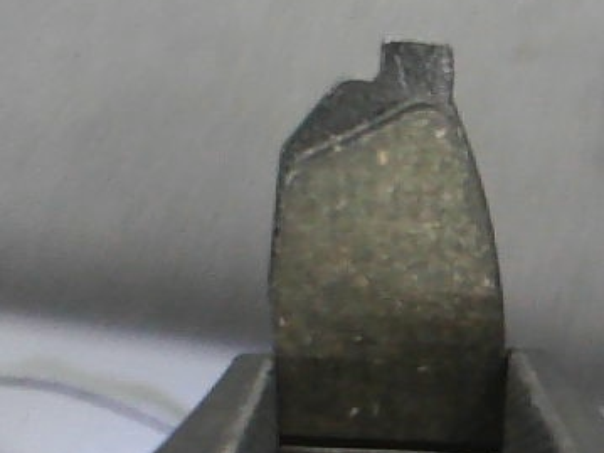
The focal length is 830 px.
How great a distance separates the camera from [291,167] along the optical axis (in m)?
0.13

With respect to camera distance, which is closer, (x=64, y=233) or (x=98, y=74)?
(x=64, y=233)

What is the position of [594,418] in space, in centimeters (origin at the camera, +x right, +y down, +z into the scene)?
(3.4, 2.3, 9.6)

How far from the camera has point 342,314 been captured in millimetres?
128

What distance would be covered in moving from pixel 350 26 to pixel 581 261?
19.7 cm

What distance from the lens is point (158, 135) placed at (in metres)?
0.45

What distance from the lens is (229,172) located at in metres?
0.43

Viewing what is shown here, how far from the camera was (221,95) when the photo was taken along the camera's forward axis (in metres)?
0.46

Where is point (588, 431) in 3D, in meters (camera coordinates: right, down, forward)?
(0.032, 0.023, 0.093)

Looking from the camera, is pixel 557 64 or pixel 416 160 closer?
pixel 416 160

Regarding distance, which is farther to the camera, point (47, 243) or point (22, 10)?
point (22, 10)

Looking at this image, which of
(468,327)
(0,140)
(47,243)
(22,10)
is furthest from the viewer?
(22,10)

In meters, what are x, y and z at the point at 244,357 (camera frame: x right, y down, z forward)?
(-0.008, 0.018, 0.116)

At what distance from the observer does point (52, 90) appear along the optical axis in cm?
48.4

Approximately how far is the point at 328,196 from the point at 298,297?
0.02m

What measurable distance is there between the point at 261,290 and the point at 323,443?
263mm

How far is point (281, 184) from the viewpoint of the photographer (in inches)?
5.24

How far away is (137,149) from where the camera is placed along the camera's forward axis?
1.471ft

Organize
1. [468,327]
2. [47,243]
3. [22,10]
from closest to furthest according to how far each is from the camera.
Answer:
[468,327] < [47,243] < [22,10]

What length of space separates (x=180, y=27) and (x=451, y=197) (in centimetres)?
39.8

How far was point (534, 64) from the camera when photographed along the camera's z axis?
447 millimetres

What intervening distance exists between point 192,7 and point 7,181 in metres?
0.15

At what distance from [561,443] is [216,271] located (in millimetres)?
318
